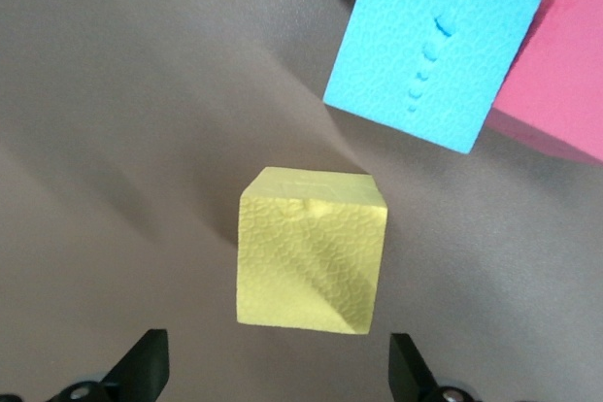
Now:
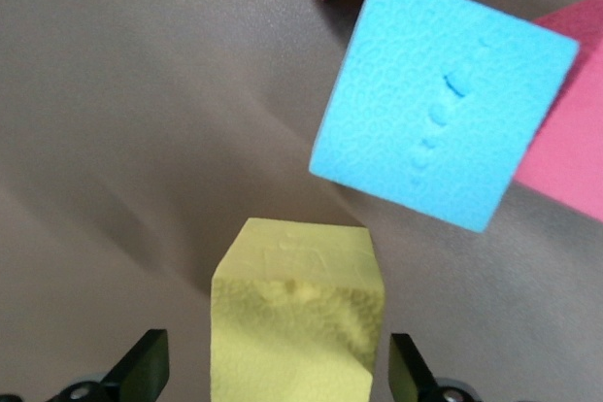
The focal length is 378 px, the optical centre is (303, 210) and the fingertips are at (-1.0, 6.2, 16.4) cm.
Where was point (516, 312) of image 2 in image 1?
[504, 252]
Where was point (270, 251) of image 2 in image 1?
[287, 184]
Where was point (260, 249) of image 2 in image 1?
[278, 183]
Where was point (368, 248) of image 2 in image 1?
[372, 185]
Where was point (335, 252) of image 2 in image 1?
[343, 187]
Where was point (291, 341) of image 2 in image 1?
[307, 253]
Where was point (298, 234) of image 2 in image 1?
[310, 176]
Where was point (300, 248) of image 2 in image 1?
[313, 184]
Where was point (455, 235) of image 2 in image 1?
[448, 182]
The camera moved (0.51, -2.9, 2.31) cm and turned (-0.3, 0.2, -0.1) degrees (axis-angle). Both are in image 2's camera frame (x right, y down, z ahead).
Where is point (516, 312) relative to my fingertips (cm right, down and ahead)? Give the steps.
Match in image 1: (504, 252)
Lens distortion: small
With the camera's turn undone = (504, 252) rotated by (0.3, -0.2, 0.1) degrees = (502, 250)
Disparity in y = 250 − 312 = -62 px
Pixels from centre = 250 − 210 = 40 px
Depth = (focal length × move down − pixels from centre × move ahead) ÷ disparity = (378 × (-2.9) − 40 × 2.31) ÷ (-62) = (-1096.2 − 92.4) ÷ (-62) = -1188.6 ÷ (-62) = 19.2 cm
Right of the camera ≈ 11.0 cm
Down from the camera ≈ 5.3 cm
Offset = (right, down, depth) − fingertips = (11.0, 5.3, 19.2) − (-1.0, 6.2, 16.4) = (12.0, -0.9, 2.8) cm
If I closed now, would that point be between the fingertips? no
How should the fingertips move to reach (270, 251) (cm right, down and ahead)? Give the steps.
Match in image 1: (287, 184)
Lens distortion: small
With the camera's turn undone = (287, 184) rotated by (0.3, -0.2, 0.1) degrees = (286, 182)
Disparity in y = 182 − 251 = -69 px
Pixels from centre = 182 − 210 = -28 px
Depth = (focal length × move down − pixels from centre × move ahead) ÷ disparity = (378 × (-2.9) − (-28) × 2.31) ÷ (-69) = (-1096.2 − (-64.68)) ÷ (-69) = -1031.52 ÷ (-69) = 14.9 cm
Right of the camera = (x − centre x) × depth ÷ focal length = (270 − 303) × 14.9 ÷ 378 = -1.3 cm
Down from the camera = (y − centre y) × depth ÷ focal length = (251 − 210) × 14.9 ÷ 378 = 1.6 cm
Offset = (right, down, depth) − fingertips = (-1.3, 1.6, 14.9) − (-1.0, 6.2, 16.4) = (-0.3, -4.6, -1.5) cm
If I closed now, would that point be between the fingertips? no
